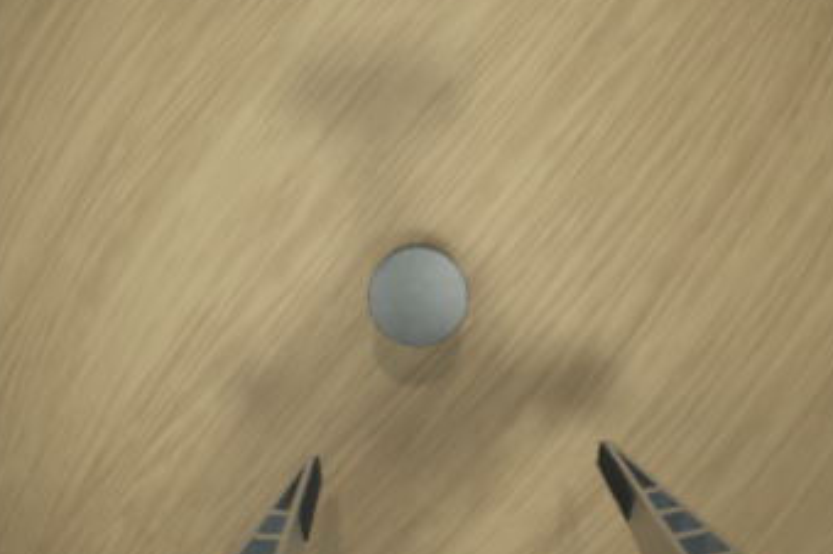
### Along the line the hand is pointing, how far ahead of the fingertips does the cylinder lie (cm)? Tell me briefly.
2.4 cm or so.

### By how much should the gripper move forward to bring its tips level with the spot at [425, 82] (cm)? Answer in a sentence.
That'd be 6.0 cm.

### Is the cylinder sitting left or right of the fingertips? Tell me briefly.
From what I can see, left.

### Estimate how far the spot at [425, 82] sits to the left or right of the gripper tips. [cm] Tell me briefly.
From here, 0.9 cm left.

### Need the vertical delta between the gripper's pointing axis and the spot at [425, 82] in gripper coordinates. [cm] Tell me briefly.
Around 11.0 cm up, I think.

